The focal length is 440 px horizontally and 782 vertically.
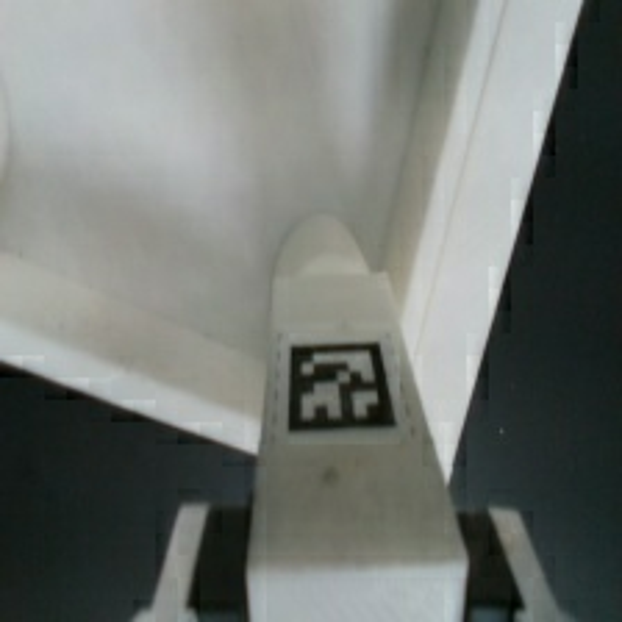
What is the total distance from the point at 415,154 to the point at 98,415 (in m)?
0.121

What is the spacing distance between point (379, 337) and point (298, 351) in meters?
0.017

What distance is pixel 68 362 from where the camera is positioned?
12.8 centimetres

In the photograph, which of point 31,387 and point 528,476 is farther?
point 528,476

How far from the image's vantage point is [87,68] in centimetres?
13.3

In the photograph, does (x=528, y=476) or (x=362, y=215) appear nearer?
(x=362, y=215)

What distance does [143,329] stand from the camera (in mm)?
147

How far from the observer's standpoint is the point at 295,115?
0.143 m

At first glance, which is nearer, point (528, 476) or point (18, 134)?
point (18, 134)

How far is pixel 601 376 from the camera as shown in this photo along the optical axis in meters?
0.180

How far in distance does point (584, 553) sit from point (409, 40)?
0.509 ft

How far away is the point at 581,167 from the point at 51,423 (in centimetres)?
19.6

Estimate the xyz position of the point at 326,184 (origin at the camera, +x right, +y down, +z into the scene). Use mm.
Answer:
(4, -23, 148)

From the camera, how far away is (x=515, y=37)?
0.387ft

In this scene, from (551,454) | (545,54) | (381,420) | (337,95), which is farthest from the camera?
(551,454)

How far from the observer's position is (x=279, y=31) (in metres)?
0.137

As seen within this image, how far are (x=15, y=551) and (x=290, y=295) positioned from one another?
134mm

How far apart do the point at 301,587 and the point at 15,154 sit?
126 millimetres

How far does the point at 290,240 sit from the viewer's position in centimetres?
14.9

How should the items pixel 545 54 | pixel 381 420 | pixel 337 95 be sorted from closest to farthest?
1. pixel 381 420
2. pixel 545 54
3. pixel 337 95

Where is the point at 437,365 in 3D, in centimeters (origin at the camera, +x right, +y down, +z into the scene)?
(3.8, 1.0, 13.6)

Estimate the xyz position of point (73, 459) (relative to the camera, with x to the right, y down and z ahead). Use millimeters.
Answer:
(-87, 31, 159)

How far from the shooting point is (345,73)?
0.465 ft
